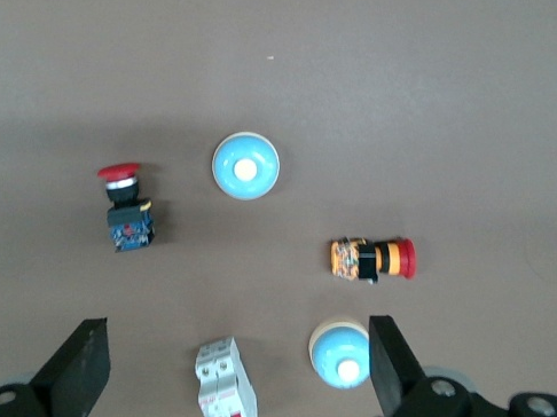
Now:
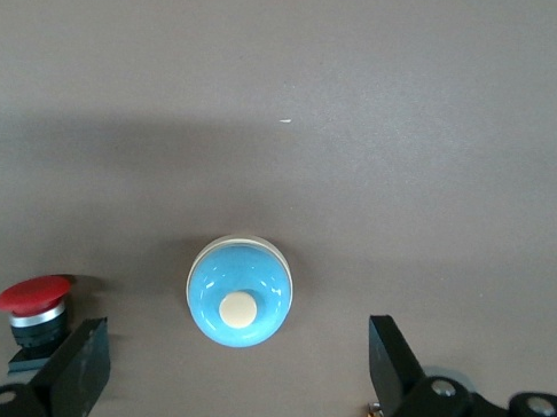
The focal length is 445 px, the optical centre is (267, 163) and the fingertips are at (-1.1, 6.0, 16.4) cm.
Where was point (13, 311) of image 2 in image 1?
[107, 179]
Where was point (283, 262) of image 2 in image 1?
[273, 147]
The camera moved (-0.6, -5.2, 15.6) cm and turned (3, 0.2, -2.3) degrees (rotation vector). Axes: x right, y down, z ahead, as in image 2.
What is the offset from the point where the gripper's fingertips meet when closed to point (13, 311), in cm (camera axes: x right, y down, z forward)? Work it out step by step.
Match in image 1: (107, 179)
Lens distortion: small
Corrected for the turn = (107, 179) rotated by (-3, -0.2, 2.3) degrees = (104, 196)
Shift in y = 196 - 311 = -115 px
Pixels from centre = 196 - 163 = 33 px
Depth = (focal length × move down - pixels from centre × move ahead) / shift = (445 × (-5.2) - 33 × 15.6) / (-115) = (-2314 - 514.8) / (-115) = -2828.8 / (-115) = 24.6 cm
Right of the camera ≈ -14.3 cm
Down from the camera ≈ 8.2 cm
Offset = (right, down, depth) - fingertips = (-14.3, 8.2, 24.6) - (-1.1, 6.0, 16.4) = (-13.2, 2.2, 8.2) cm
Would the fingertips close on that exact spot? no
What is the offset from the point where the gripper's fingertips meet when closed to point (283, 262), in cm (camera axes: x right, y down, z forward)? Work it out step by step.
Match in image 1: (273, 147)
Lens distortion: small
Corrected for the turn = (273, 147) rotated by (-3, -0.2, 2.3) degrees = (272, 171)
Shift in y = 171 - 262 = -91 px
Pixels from centre = 171 - 163 = 8 px
Depth = (focal length × move down - pixels from centre × move ahead) / shift = (445 × (-5.2) - 8 × 15.6) / (-91) = (-2314 - 124.8) / (-91) = -2438.8 / (-91) = 26.8 cm
Right of the camera = (x - centre x) × depth / focal length = (283 - 267) × 26.8 / 445 = 1.0 cm
Down from the camera = (y - centre y) × depth / focal length = (262 - 163) × 26.8 / 445 = 6.0 cm
Offset = (right, down, depth) - fingertips = (1.0, 6.0, 26.8) - (-1.1, 6.0, 16.4) = (2.1, 0.0, 10.4) cm
Would the fingertips close on that exact spot? no
